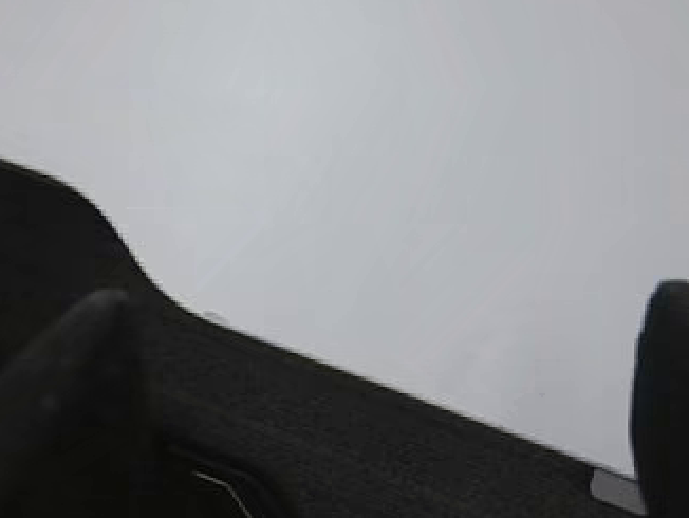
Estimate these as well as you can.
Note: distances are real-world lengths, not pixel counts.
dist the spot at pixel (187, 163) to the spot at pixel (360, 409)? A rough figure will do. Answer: ~71 cm
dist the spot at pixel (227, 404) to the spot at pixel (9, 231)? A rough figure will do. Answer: ~28 cm
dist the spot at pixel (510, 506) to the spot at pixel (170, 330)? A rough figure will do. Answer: ~36 cm
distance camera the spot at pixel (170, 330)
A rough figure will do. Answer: Around 103 cm.
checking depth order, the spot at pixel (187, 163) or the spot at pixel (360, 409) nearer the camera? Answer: The spot at pixel (187, 163), by the look of it.
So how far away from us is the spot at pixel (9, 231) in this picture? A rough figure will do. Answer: The camera is 105 cm from the spot at pixel (9, 231).
